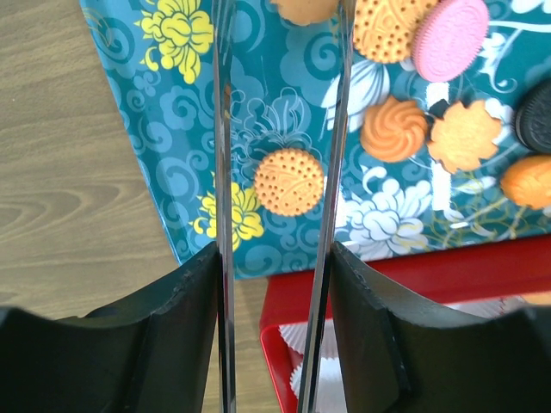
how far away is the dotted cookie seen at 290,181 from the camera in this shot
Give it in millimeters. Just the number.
227
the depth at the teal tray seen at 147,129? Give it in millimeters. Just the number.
236
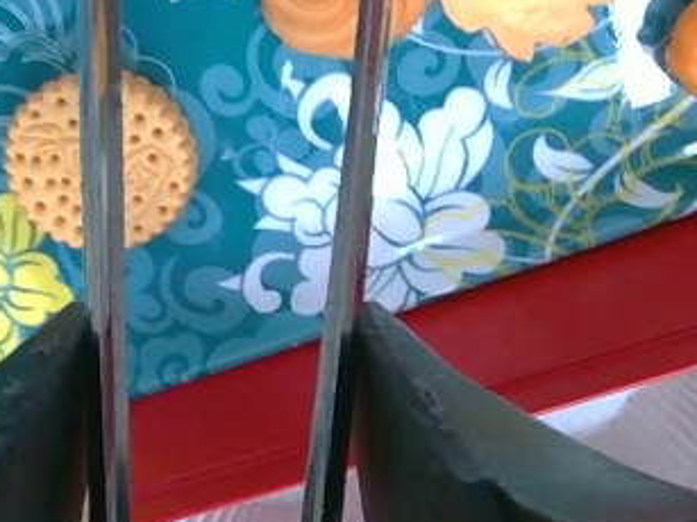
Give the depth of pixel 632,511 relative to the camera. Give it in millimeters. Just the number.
70
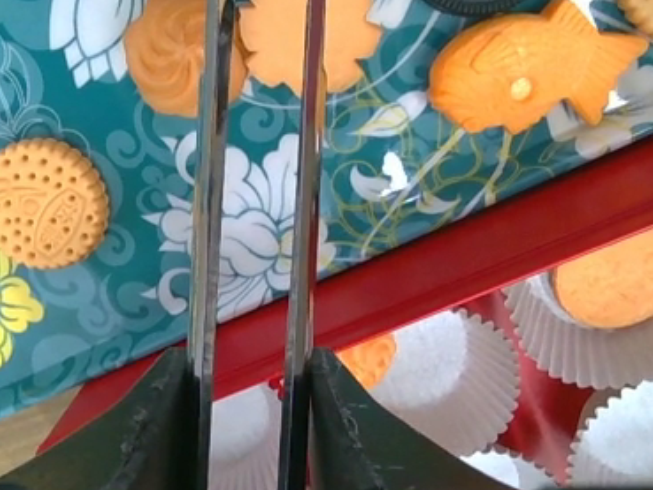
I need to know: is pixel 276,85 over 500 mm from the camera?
no
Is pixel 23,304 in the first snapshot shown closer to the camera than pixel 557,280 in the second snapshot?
no
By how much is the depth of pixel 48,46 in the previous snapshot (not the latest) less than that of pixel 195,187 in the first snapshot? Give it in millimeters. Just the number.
39
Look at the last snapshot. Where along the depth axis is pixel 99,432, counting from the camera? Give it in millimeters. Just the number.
93
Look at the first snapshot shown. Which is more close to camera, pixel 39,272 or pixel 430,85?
pixel 430,85
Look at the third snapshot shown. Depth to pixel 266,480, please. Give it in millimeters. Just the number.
256
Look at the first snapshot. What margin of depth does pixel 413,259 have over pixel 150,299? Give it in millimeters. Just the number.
149
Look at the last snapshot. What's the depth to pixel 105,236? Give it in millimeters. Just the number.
253
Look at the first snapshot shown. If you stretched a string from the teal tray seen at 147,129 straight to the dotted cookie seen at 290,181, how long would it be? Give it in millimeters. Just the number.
107
